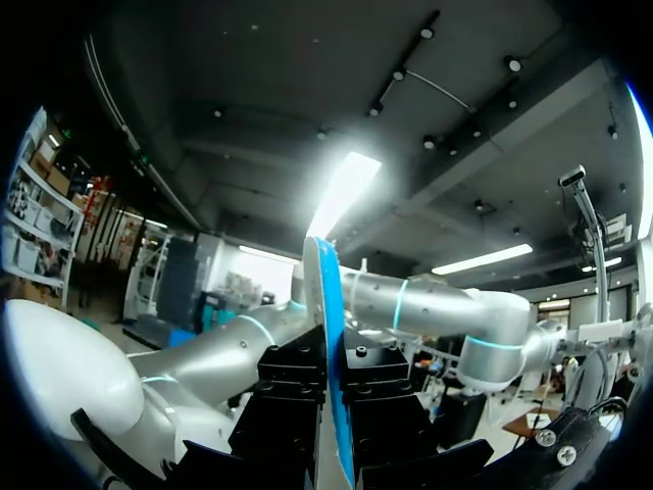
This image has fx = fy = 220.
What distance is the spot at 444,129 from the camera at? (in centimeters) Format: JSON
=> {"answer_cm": 152.3}
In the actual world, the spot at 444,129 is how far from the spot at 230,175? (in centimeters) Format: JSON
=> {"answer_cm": 279.0}
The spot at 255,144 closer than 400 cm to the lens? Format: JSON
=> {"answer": true}
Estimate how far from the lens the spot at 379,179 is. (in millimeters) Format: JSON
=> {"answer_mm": 2414}
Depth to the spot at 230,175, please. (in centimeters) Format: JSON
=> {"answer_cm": 276.0}
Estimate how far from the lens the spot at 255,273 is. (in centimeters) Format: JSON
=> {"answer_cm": 455.3}
